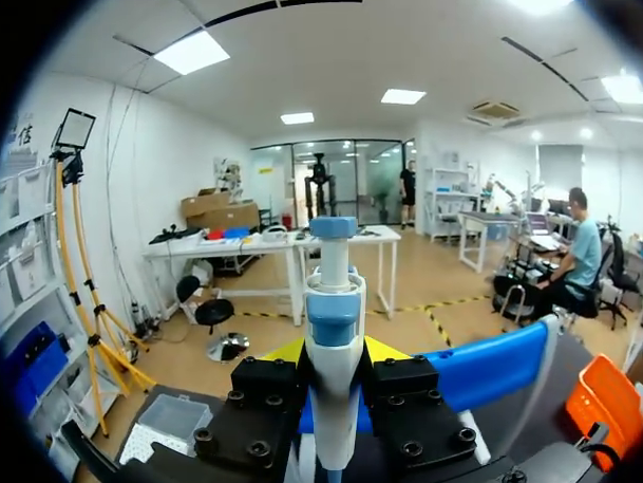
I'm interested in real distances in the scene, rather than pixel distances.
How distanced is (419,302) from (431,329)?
434mm

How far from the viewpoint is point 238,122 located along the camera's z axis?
12.669ft

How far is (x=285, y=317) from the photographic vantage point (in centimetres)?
199.7

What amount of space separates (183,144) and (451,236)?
489.0 cm

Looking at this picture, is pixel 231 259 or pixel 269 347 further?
pixel 231 259

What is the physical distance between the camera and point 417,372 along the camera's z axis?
67 millimetres

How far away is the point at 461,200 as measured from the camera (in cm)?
390.7

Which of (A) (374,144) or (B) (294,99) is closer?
(B) (294,99)

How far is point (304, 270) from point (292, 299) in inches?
11.47

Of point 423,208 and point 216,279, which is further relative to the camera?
point 423,208

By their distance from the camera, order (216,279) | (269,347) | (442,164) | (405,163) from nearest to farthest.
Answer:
(269,347), (216,279), (442,164), (405,163)

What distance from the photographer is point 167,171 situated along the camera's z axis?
232.8cm

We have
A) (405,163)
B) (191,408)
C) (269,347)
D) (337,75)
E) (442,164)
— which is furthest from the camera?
(405,163)

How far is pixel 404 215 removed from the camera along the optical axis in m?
5.119

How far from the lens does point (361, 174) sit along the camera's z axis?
5437 millimetres

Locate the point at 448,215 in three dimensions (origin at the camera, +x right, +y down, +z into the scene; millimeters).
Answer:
(2369, -529, 3731)

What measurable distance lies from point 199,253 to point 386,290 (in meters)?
1.906

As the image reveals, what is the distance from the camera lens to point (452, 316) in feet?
5.579

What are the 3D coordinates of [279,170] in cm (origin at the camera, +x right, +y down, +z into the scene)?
(-109.0, -181.9, 550.3)

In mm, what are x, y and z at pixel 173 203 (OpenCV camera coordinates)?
(-1978, -535, 2505)

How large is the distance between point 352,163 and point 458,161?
2.605 m

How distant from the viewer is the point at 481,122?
3040 mm

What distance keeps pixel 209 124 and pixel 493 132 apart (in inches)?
226.93
